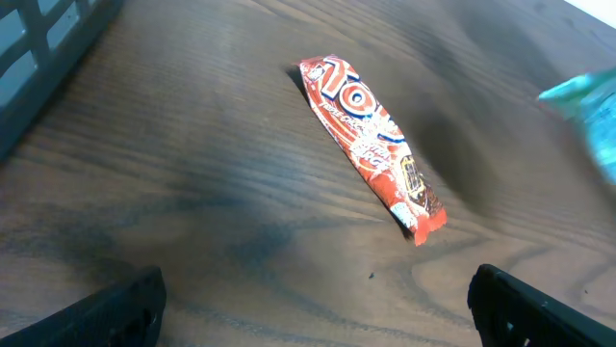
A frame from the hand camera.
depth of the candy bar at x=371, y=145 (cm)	23
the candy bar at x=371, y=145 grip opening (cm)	4
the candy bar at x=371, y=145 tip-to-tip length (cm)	16
